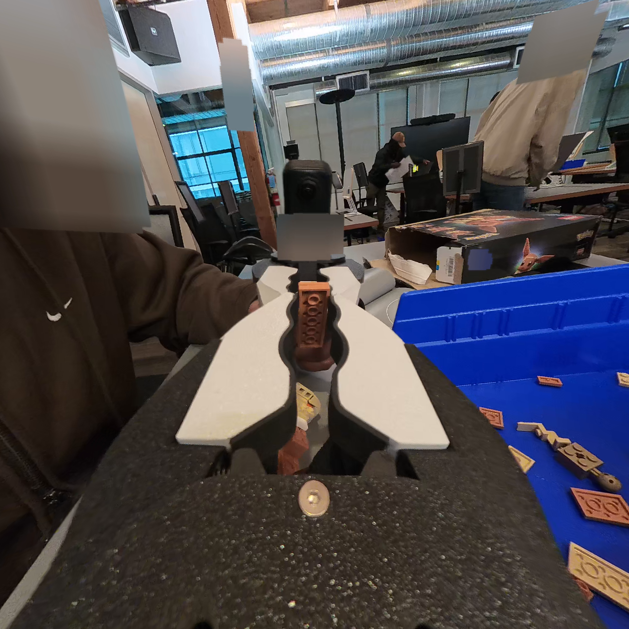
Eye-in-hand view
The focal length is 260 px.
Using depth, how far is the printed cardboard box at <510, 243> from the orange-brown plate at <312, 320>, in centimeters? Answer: About 46.4 centimeters
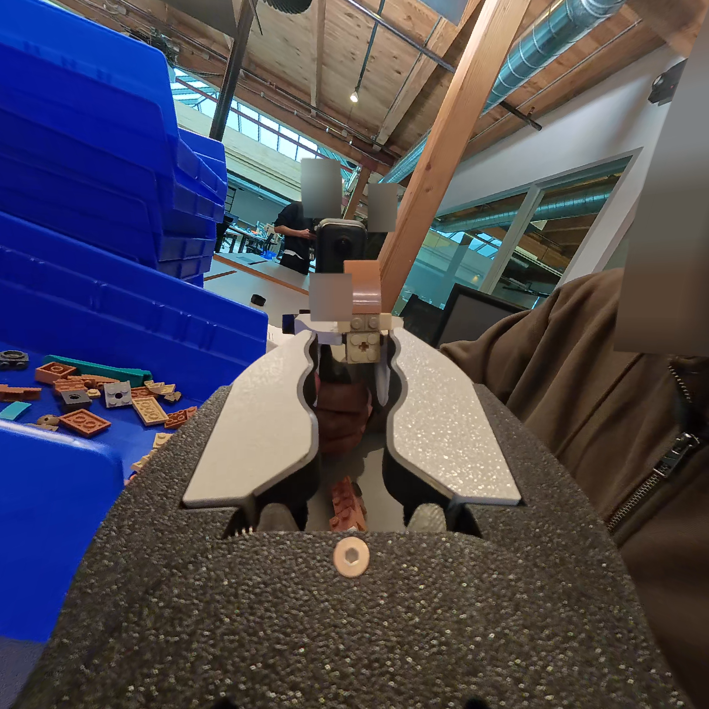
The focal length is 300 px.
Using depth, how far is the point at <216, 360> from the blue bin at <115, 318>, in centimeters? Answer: About 8.9 centimeters
